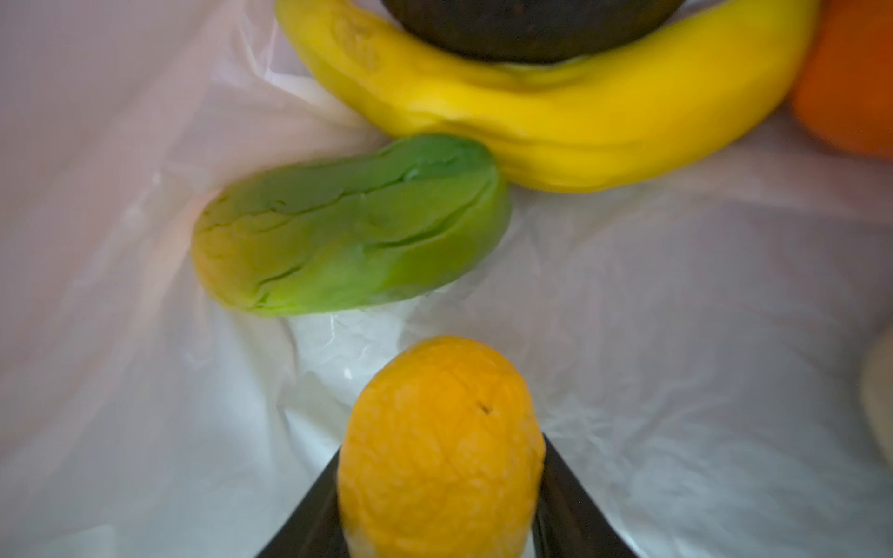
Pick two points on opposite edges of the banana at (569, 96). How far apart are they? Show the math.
True span ~ 12.1 cm
Opposite edges: (336, 96), (785, 96)
Span in the image = 785 - 336 = 449 px
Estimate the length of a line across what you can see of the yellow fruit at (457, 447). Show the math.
True span ~ 5.0 cm
Opposite edges: (342, 447), (544, 447)
Span in the image = 544 - 342 = 202 px
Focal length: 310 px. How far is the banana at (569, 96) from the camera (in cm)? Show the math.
Distance from the camera = focal length * true span / span in the image = 310 * 12.1 / 449 = 8.4 cm
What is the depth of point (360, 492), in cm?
6.8
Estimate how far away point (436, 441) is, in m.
0.067
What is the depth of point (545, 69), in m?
0.084
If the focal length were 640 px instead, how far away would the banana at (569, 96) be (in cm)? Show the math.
Distance from the camera = focal length * true span / span in the image = 640 * 12.1 / 449 = 17.2 cm
